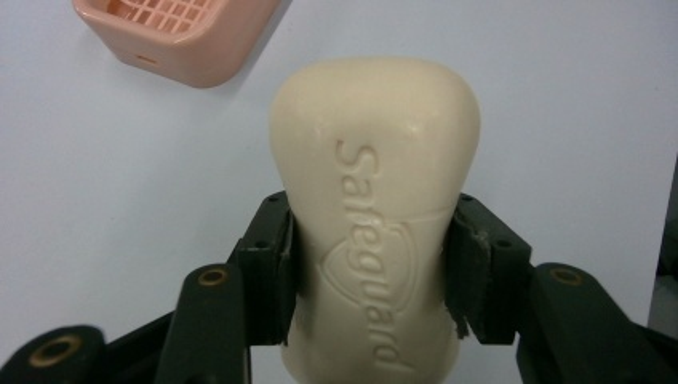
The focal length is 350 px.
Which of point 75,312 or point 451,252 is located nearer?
point 451,252

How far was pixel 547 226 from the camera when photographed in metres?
0.155

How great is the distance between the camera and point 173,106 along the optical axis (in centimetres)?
19.0

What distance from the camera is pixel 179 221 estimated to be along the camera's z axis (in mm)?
169

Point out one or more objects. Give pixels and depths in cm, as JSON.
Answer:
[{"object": "dish", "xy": [181, 36], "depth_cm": 16.3}]

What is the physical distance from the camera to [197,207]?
0.561ft

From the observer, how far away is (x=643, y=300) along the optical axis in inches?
5.62

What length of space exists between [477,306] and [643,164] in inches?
5.76

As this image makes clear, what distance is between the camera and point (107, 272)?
0.164 meters

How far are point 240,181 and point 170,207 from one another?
0.122 feet

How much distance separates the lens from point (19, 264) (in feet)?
0.554

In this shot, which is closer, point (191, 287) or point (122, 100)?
point (191, 287)

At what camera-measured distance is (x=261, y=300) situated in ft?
0.241

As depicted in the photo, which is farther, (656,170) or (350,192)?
(656,170)

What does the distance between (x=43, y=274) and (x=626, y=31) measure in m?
0.322

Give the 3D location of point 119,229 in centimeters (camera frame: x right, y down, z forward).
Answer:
(-10.9, 1.8, 17.1)

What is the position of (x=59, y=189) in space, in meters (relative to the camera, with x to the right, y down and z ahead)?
(-0.146, -0.001, 0.180)

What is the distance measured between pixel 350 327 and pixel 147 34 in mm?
167
